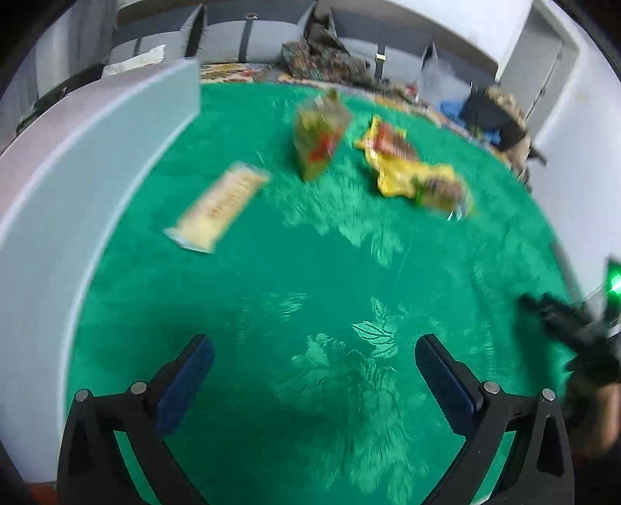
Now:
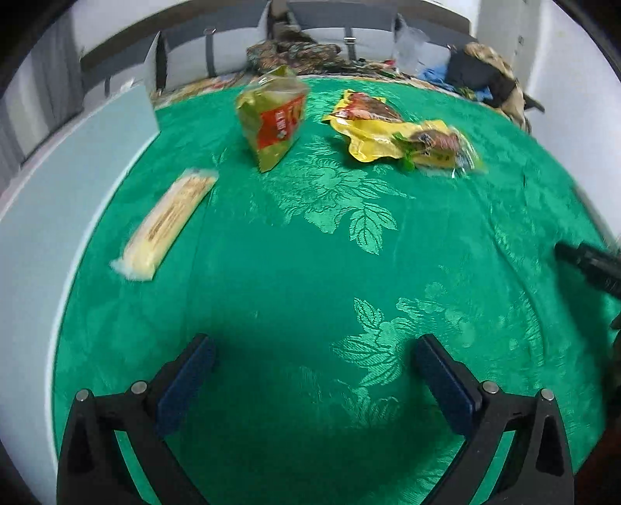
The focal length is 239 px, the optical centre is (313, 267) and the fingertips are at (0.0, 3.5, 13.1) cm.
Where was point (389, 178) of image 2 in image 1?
[401, 210]
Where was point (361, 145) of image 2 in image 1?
[385, 180]
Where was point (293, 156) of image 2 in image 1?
[329, 173]
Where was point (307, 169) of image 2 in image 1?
[341, 188]
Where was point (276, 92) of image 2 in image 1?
[332, 117]
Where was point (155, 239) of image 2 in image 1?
[217, 218]
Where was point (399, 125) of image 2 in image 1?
[416, 165]
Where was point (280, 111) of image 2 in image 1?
[331, 135]
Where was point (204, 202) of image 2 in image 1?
[258, 197]
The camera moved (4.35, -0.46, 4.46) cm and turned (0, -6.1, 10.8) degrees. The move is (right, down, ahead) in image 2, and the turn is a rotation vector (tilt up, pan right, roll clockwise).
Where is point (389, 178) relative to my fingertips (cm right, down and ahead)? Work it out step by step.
Match in image 1: (401, 210)
Lens distortion: small
With the camera's turn undone = (401, 210) rotated by (0, 6.1, -10.8) degrees = (418, 189)
Shift in x = 418 − 389 = 29 px
Pixels from centre = 418 − 313 = 105 px
Depth = (focal length × move right − pixels from centre × move ahead) ÷ shift = (239 × 4.35 − 105 × 4.46) ÷ 29 = (1039.65 − 468.3) ÷ 29 = 571.35 ÷ 29 = 19.7 cm
Right of the camera ≈ 6.8 cm
Down from the camera ≈ -7.9 cm
Offset = (right, down, depth) − fingertips = (6.8, -7.9, 19.7) − (0.0, 3.5, 13.1) = (6.8, -11.4, 6.6) cm
Between the fingers? no
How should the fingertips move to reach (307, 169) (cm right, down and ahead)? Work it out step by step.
Match in image 1: (341, 188)
Lens distortion: small
With the camera's turn undone = (341, 188) rotated by (0, 6.1, -10.8) degrees = (351, 180)
Shift in x = 351 − 307 = 44 px
Pixels from centre = 351 − 313 = 38 px
Depth = (focal length × move right − pixels from centre × move ahead) ÷ shift = (239 × 4.35 − 38 × 4.46) ÷ 44 = (1039.65 − 169.48) ÷ 44 = 870.17 ÷ 44 = 19.8 cm
Right of the camera ≈ -0.5 cm
Down from the camera ≈ -8.6 cm
Offset = (right, down, depth) − fingertips = (-0.5, -8.6, 19.8) − (0.0, 3.5, 13.1) = (-0.5, -12.1, 6.7) cm
Between the fingers? no
